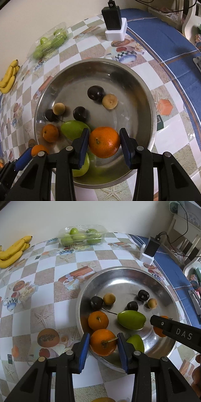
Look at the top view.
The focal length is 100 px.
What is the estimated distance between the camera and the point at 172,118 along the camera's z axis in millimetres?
128

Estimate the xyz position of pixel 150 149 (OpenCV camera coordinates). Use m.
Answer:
(0.066, 0.063, 0.100)

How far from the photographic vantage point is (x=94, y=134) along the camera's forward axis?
105 mm

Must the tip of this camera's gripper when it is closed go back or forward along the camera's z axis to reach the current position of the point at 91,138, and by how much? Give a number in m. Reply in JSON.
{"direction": "back", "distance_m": 0.023}

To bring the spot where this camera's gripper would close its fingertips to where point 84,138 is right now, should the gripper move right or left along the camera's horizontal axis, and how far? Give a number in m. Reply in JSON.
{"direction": "left", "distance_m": 0.022}

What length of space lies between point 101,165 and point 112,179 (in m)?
0.04

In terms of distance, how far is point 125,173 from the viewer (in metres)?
0.10

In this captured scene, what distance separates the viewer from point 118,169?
0.12m

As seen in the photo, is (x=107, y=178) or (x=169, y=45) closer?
(x=107, y=178)

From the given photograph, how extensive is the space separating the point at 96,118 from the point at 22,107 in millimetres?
288

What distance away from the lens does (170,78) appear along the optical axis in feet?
0.49

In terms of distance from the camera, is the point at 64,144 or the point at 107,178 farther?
the point at 64,144

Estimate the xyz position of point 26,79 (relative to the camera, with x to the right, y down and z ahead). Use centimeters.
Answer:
(-30.2, -9.0, 29.5)

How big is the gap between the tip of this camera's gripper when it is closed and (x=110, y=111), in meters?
0.05

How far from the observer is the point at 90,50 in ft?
0.76

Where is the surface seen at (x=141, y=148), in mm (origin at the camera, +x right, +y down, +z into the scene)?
(37, 43, 72)

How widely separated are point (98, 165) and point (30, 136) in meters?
0.21

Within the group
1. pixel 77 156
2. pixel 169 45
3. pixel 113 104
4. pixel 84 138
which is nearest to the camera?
pixel 77 156

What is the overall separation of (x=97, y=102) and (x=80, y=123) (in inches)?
2.08

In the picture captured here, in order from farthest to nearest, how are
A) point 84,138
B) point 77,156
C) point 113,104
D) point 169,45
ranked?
point 169,45 > point 113,104 > point 84,138 > point 77,156

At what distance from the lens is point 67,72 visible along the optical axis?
0.619 feet

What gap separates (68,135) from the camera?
0.14m

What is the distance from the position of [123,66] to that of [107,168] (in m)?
0.18

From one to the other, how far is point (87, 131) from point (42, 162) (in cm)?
6.5

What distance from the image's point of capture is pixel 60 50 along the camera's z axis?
277mm

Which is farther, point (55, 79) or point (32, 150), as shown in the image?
point (55, 79)

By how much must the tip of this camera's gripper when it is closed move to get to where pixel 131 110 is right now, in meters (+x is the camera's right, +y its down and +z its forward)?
(0.047, -0.028, 0.025)
